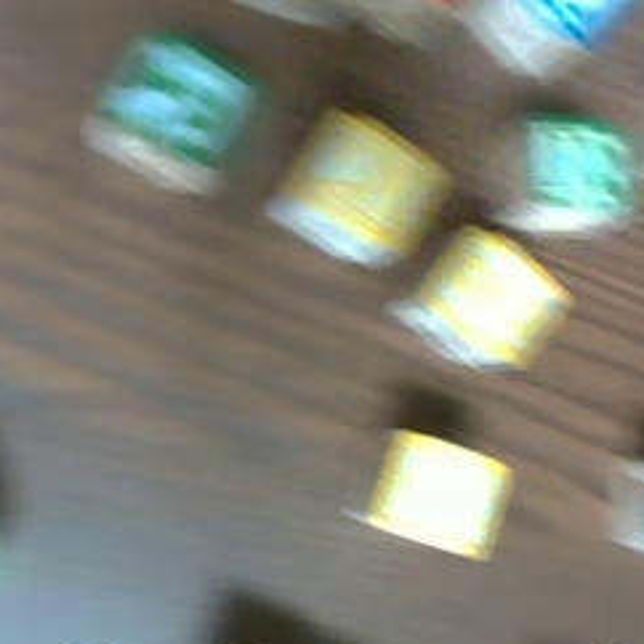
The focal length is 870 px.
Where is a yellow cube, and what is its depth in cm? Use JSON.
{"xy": [363, 195], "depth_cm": 25.1}
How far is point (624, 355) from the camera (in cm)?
30.9
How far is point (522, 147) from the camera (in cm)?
27.7
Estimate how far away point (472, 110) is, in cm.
29.3
